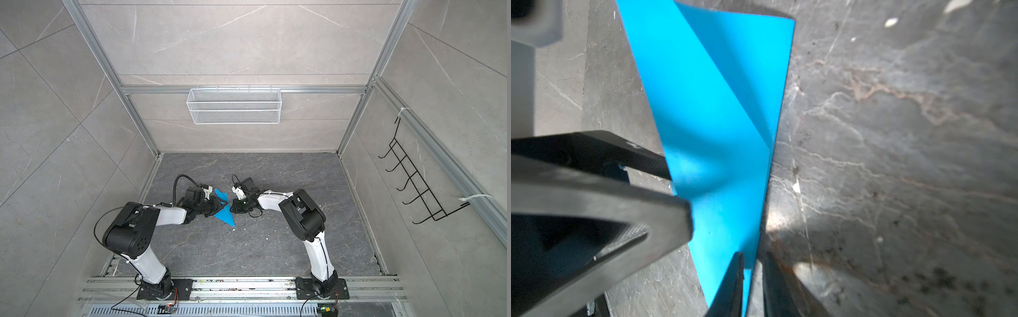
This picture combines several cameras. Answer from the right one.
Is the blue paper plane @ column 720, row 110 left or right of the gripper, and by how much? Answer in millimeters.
left by 16 millimeters
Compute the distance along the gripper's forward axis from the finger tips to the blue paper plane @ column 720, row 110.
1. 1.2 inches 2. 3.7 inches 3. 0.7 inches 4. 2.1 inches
1
